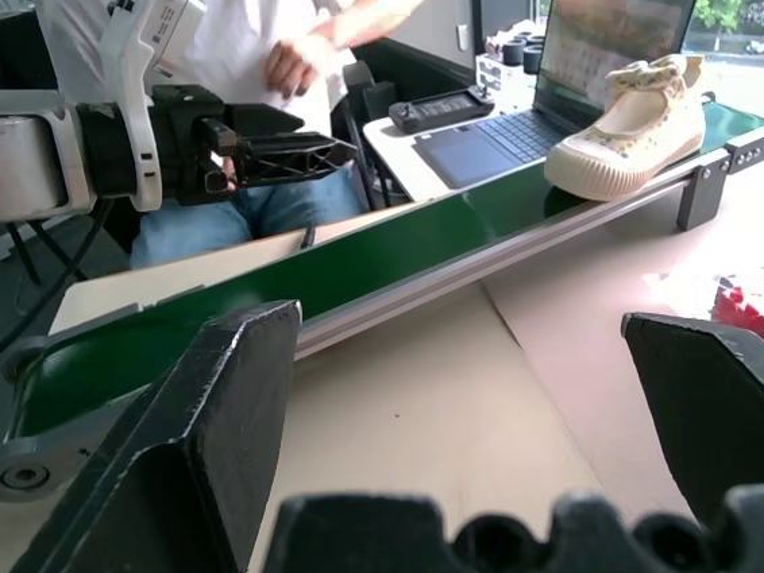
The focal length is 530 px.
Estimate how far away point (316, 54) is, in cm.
81.7
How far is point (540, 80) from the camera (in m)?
1.023
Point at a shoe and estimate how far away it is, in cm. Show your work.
Location: (652, 124)
Endpoints: (553, 182), (701, 78)
Size in pixels = sqrt((701 - 553)**2 + (182 - 78)**2) = 181 px
Real size ~ 14.2 cm
Depth = focal length * real size / size in pixels = 530 * 14.2 / 181 = 41.6 cm
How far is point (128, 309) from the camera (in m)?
0.331
